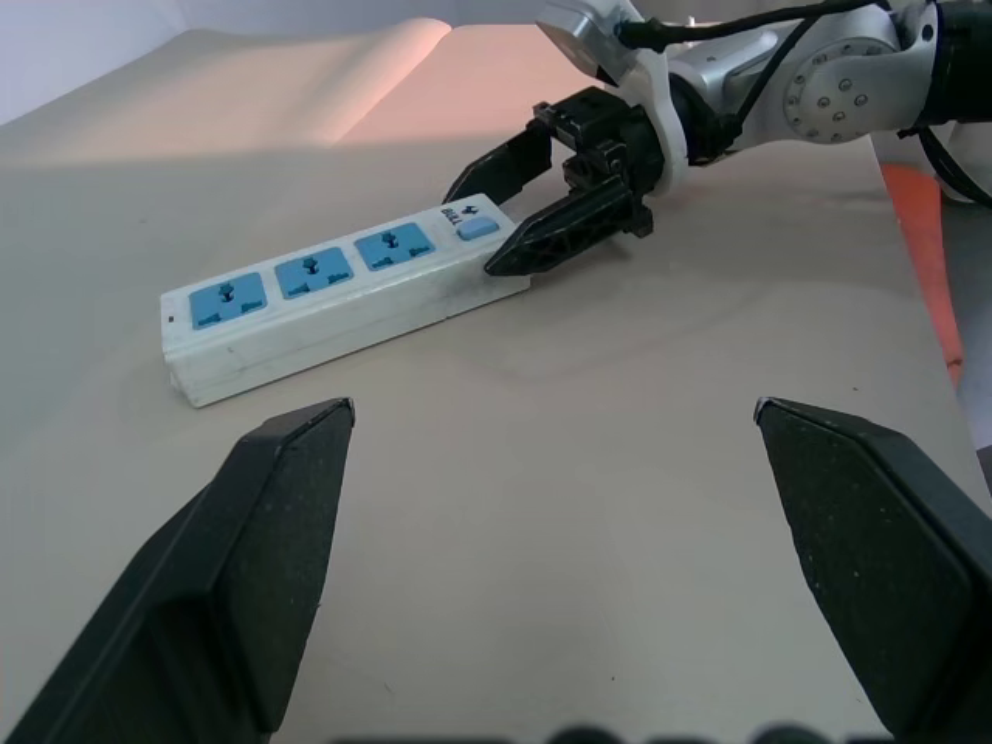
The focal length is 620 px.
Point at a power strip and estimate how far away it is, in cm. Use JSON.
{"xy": [242, 329], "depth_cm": 27.3}
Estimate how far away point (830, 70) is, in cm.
29.1
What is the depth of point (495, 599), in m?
0.202
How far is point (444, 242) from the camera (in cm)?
30.5
